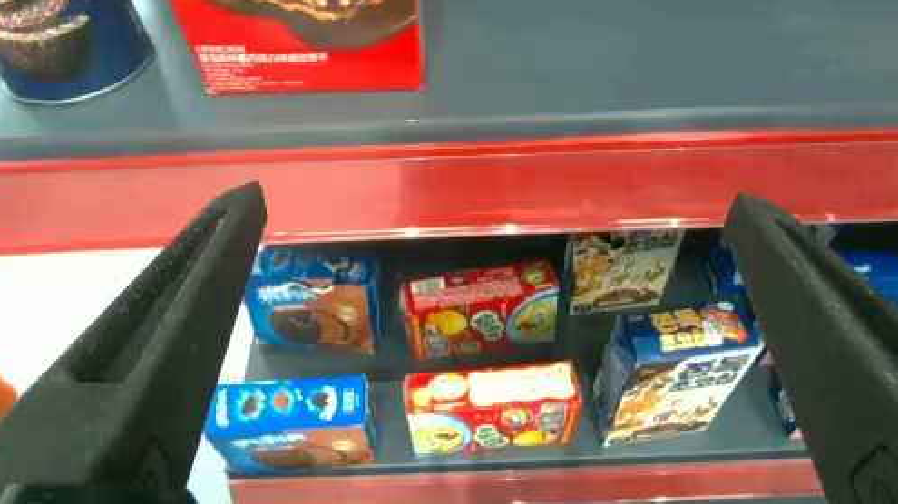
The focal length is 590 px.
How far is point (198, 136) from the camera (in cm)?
24.0
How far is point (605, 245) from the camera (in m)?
0.59
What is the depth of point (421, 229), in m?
0.25
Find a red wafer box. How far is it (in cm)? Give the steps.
Location: (490, 408)
Endpoints: (408, 416), (581, 401)
Apparent span = sqrt((581 - 408)**2 + (416 - 401)**2) = 174 px
Physical span ~ 15.2 cm
Distance from the camera = focal length * physical span / apparent span = 590 * 15.2 / 174 = 51.5 cm
